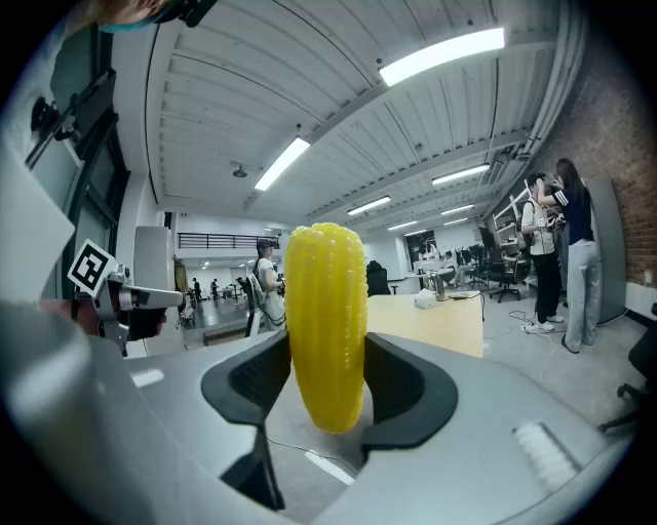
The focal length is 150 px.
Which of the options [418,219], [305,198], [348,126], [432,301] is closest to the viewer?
[432,301]

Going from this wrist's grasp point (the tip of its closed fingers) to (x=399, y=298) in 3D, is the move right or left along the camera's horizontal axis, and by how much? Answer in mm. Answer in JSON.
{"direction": "right", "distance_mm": 646}

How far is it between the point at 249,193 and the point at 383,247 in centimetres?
475.0

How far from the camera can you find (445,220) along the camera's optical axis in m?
4.629

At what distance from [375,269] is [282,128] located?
9.444 feet

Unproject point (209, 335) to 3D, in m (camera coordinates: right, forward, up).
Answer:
(-2.192, 2.265, -1.496)

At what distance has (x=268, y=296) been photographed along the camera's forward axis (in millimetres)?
1716

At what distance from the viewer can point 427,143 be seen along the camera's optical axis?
1.975 m

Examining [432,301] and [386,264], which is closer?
[432,301]

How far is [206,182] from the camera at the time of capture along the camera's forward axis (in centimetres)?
220.3

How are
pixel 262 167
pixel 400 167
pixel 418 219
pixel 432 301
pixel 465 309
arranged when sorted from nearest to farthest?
pixel 465 309
pixel 432 301
pixel 262 167
pixel 400 167
pixel 418 219

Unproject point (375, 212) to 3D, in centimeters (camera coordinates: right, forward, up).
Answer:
(160.1, 503.5, 145.5)

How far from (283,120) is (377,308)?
88.62 inches

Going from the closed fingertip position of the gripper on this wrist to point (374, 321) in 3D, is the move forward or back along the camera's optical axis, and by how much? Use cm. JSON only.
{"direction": "forward", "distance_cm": 76.3}

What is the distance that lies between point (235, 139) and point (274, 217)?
256.5cm

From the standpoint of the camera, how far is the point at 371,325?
813 mm

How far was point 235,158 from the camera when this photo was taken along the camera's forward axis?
1883 mm

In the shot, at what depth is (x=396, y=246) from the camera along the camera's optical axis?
17.492ft

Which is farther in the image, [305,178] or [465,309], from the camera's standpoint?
[305,178]

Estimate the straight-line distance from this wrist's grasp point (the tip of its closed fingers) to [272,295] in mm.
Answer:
1804

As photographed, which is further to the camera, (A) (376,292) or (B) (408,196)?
(B) (408,196)

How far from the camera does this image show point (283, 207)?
3.898 meters

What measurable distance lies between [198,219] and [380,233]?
24.236ft

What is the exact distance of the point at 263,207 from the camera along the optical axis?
370.9 centimetres

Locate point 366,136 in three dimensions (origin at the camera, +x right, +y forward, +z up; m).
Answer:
(0.569, 1.904, 1.740)

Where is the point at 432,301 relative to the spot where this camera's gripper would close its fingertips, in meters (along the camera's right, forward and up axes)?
(0.682, 0.758, -0.248)

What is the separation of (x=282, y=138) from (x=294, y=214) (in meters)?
2.773
